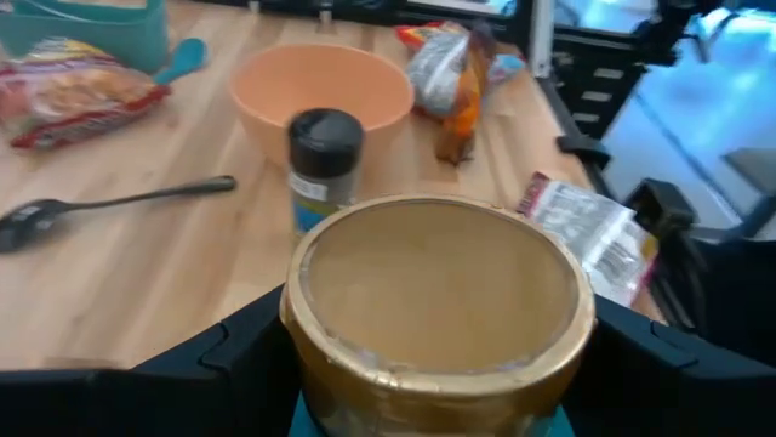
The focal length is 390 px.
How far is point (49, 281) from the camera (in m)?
0.251
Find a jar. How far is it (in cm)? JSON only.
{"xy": [324, 129], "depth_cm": 22.5}
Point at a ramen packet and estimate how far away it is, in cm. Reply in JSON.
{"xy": [74, 95], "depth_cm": 32.4}
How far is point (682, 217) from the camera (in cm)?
30.1
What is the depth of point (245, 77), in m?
0.327
